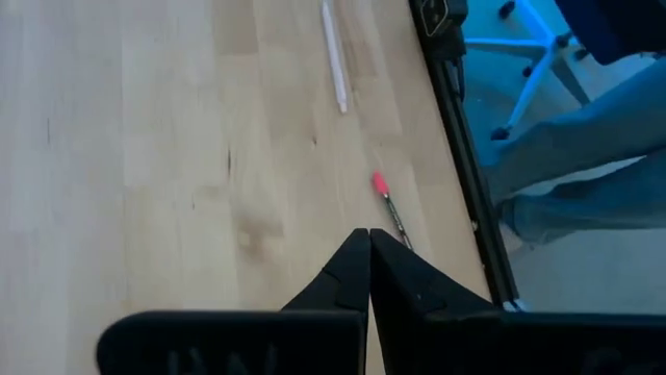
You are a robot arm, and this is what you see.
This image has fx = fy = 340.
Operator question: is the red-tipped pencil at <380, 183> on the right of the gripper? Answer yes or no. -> yes
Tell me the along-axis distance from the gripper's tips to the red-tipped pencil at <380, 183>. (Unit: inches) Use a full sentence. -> Moving straight along its axis, the tool tip reaches the level of the red-tipped pencil at <380, 183> after 8.9 inches.
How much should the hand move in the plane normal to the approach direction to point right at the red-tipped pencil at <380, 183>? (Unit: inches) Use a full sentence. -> The alignment correction needed for the red-tipped pencil at <380, 183> in the gripper frame is 1.3 inches to the right and 2.1 inches down.
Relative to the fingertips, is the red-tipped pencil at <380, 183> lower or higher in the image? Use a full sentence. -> The red-tipped pencil at <380, 183> is higher in the image.
